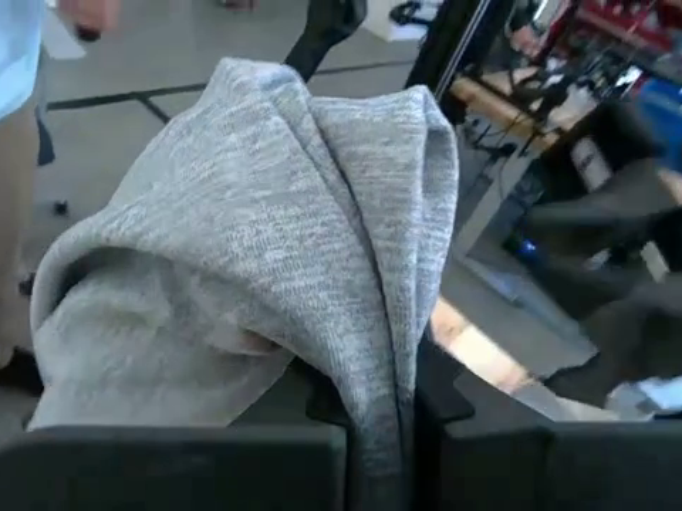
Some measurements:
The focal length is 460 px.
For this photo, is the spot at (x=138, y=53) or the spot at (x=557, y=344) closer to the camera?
The spot at (x=557, y=344)
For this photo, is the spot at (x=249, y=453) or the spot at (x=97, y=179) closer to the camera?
The spot at (x=249, y=453)
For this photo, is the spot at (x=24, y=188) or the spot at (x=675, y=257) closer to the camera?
The spot at (x=675, y=257)
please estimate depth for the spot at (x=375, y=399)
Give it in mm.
70 millimeters
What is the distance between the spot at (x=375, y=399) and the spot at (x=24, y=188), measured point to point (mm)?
986 millimeters
